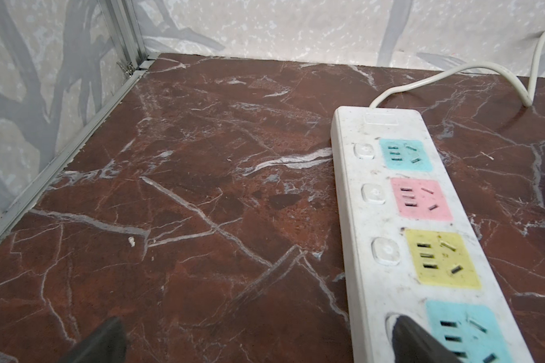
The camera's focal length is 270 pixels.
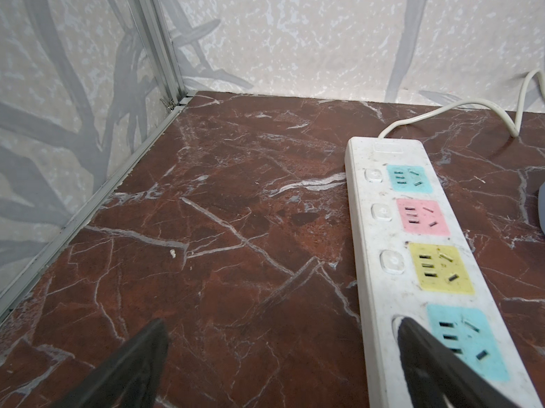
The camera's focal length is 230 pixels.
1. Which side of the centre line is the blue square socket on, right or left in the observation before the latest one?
right
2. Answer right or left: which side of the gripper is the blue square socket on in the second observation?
right
